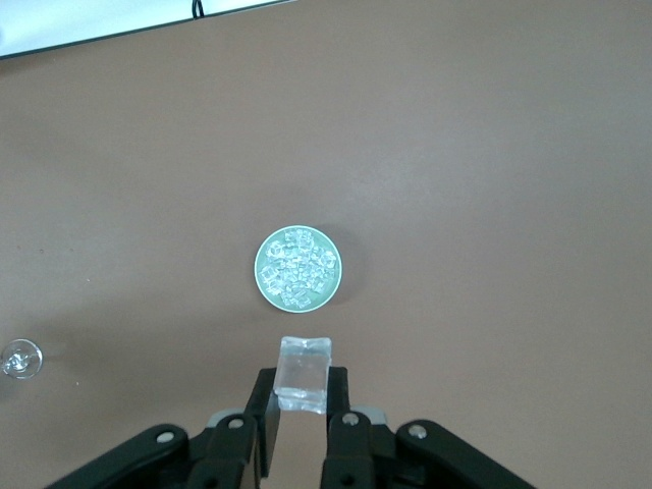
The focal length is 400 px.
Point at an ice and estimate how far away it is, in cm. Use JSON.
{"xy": [304, 359], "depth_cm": 15.7}
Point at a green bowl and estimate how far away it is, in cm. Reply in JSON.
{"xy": [318, 300], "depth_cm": 61.7}
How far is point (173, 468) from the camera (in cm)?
10.4
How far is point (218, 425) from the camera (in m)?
0.116
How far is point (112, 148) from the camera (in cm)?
65.8
